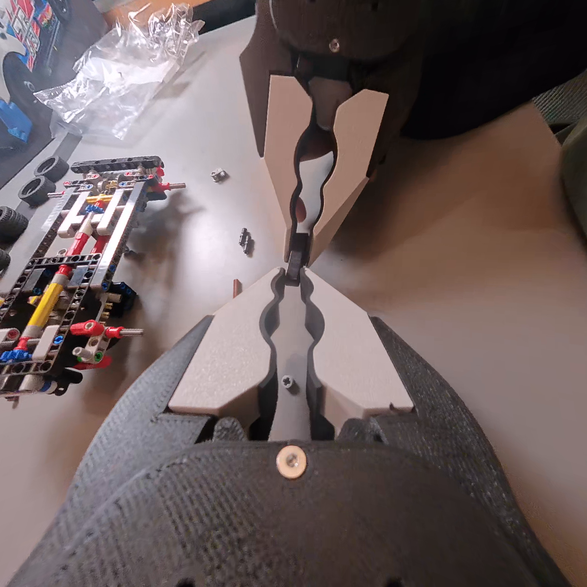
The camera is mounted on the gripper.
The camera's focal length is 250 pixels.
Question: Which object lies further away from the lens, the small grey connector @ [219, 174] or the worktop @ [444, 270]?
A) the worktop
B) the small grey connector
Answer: B

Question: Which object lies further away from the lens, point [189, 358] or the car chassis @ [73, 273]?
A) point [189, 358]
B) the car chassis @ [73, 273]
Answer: B

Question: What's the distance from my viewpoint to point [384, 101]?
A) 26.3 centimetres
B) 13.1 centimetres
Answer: B

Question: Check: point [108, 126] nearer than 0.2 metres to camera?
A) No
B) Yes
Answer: A

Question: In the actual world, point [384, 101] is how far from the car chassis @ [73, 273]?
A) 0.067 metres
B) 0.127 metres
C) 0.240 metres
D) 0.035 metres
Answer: C

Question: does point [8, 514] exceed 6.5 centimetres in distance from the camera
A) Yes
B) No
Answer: A

